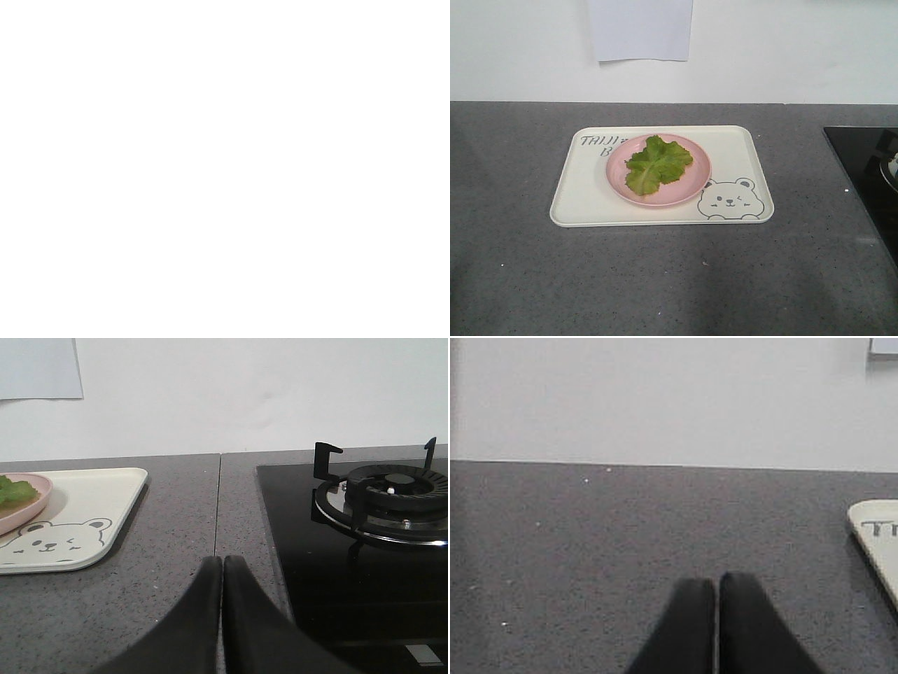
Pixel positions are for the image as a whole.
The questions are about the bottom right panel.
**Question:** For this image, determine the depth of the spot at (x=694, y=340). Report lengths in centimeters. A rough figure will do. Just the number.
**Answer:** 65

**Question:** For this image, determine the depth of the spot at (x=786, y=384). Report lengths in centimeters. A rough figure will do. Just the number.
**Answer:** 66

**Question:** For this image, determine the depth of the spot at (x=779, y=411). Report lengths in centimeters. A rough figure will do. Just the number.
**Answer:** 67

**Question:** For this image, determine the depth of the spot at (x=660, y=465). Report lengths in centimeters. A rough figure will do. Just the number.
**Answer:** 69

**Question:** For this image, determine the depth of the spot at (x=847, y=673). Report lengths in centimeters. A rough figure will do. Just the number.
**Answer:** 36

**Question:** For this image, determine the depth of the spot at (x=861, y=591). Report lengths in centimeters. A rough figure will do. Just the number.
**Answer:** 44

